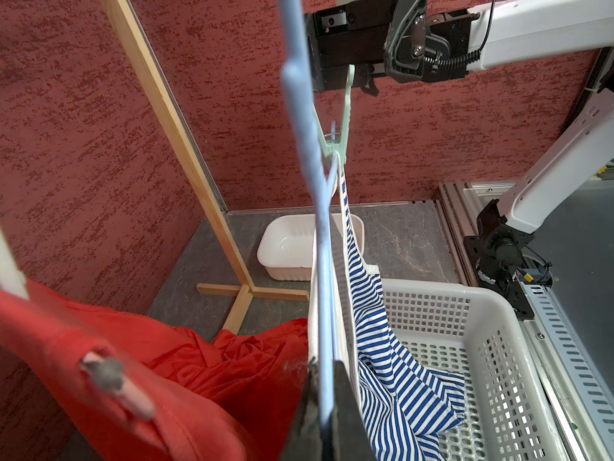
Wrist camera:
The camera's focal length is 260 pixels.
The camera is separated from the surface at (494,432) by 335 millimeters.
The depth gap between the surface at (423,23) and the farther surface at (572,336) is 190 millimeters.
Looking through the camera, the surface at (494,152) is about 667 millimeters away.
Taking depth into account, the surface at (572,336) and the surface at (494,152) are 457 millimeters apart.
Between the surface at (253,150) and the surface at (167,133), the one that lies farther from the camera is the surface at (253,150).
Relative to the camera, the surface at (284,292) sits at a depth of 571 millimeters.
